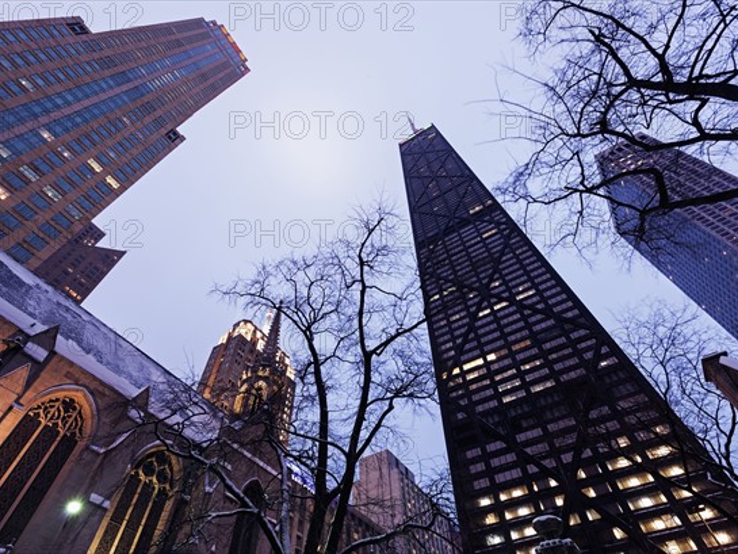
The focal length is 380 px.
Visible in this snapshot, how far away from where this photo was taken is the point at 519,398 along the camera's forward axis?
206 ft

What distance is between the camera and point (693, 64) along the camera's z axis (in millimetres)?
6274

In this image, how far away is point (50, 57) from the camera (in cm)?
5820

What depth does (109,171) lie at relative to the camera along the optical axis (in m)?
63.9

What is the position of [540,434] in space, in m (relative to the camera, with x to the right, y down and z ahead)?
(26.60, 24.36, 58.87)

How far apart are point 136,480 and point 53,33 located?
255 ft

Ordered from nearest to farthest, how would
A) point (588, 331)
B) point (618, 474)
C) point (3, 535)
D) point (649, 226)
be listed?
point (649, 226)
point (3, 535)
point (618, 474)
point (588, 331)

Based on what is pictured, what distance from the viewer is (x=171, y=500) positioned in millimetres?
18703

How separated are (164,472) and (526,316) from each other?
65.6 m

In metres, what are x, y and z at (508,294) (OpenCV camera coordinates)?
(27.38, 3.51, 74.62)

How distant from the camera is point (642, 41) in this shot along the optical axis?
254 inches

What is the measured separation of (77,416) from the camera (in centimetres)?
1744

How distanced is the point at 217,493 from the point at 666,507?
56207 millimetres

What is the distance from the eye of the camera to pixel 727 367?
35.0 feet

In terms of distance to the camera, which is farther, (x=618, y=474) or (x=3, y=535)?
(x=618, y=474)

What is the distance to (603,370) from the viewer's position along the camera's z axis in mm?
59765

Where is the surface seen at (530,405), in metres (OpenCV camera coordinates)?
(26.16, 20.95, 61.77)

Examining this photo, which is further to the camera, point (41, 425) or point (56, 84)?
point (56, 84)

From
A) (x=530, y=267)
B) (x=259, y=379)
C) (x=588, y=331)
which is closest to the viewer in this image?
(x=259, y=379)

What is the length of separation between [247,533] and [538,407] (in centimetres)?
5241

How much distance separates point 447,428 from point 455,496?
58766 millimetres

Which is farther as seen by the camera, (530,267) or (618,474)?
(530,267)

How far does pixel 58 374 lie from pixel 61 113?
59294 mm
